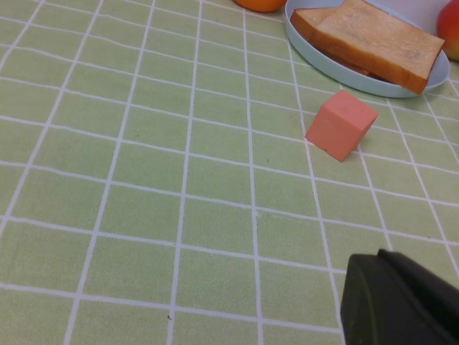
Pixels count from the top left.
[request] How wide should I open the fingers to get around the red cube (meters)?
[reply] Close to 0.037 m.
